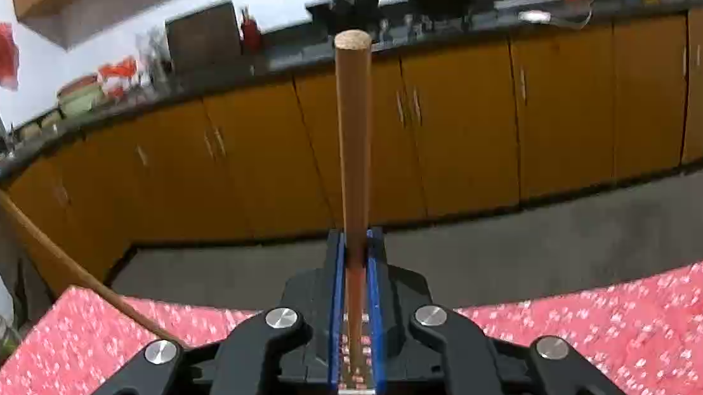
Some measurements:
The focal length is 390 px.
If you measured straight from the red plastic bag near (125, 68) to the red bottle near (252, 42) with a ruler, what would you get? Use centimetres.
Approximately 81.4 cm.
